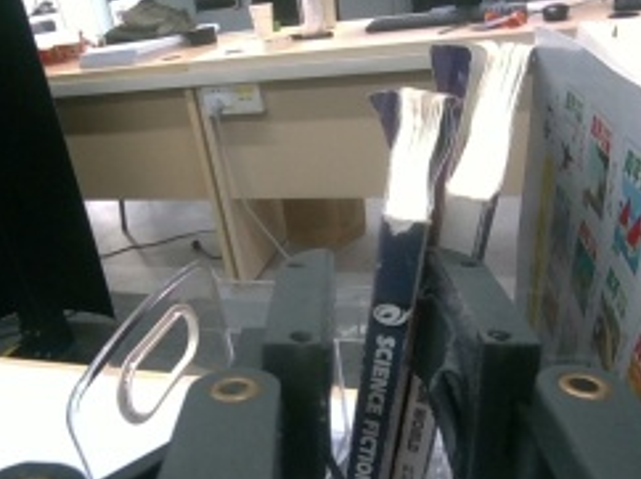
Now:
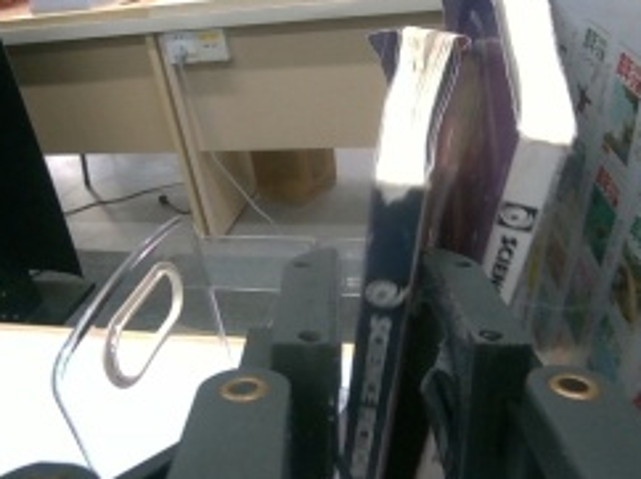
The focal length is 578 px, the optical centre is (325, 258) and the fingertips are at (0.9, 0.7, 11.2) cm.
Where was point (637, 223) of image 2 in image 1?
[611, 275]
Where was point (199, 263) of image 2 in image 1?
[217, 306]
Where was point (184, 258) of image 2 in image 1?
[202, 300]
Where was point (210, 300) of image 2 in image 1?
[226, 343]
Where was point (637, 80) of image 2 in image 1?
[606, 141]
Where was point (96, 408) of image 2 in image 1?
[109, 442]
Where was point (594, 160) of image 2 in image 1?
[577, 214]
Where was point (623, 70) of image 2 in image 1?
[596, 131]
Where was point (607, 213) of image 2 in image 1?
[588, 265]
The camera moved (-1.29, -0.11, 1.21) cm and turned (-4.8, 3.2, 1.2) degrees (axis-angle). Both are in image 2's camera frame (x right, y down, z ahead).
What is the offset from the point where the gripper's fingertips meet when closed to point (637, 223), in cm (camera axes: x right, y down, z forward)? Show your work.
Match in image 1: (611, 275)
Lens distortion: small
With the camera's turn undone = (611, 275) rotated by (4.8, -3.2, -1.2) degrees = (572, 221)
Shift in x = 572 - 637 = -65 px
Pixels from centre = 572 - 325 = 247 px
Depth = (focal length × move right - pixels from centre × move ahead) / shift = (578 × (-1.29) - 247 × 1.21) / (-65) = (-745.62 - 298.87) / (-65) = -1044.49 / (-65) = 16.1 cm
Right of the camera = (x - centre x) × depth / focal length = (637 - 325) × 16.1 / 578 = 8.7 cm
Down from the camera = (y - centre y) × depth / focal length = (223 - 258) × 16.1 / 578 = -1.0 cm
Offset = (right, down, depth) - fingertips = (8.7, -1.0, 16.1) - (0.9, 0.7, 11.2) = (7.8, -1.7, 4.9) cm
Between the fingers? no
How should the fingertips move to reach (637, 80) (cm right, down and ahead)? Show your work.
Match in image 1: (606, 141)
Lens distortion: small
With the camera's turn undone = (606, 141) rotated by (4.8, -3.2, -1.2) degrees = (569, 88)
Shift in x = 569 - 637 = -68 px
Pixels from centre = 569 - 325 = 244 px
Depth = (focal length × move right - pixels from centre × move ahead) / shift = (578 × (-1.29) - 244 × 1.21) / (-68) = (-745.62 - 295.24) / (-68) = -1040.86 / (-68) = 15.3 cm
Right of the camera = (x - centre x) × depth / focal length = (637 - 325) × 15.3 / 578 = 8.3 cm
Down from the camera = (y - centre y) × depth / focal length = (80 - 258) × 15.3 / 578 = -4.7 cm
Offset = (right, down, depth) - fingertips = (8.3, -4.7, 15.3) - (0.9, 0.7, 11.2) = (7.4, -5.4, 4.1) cm
Between the fingers? no
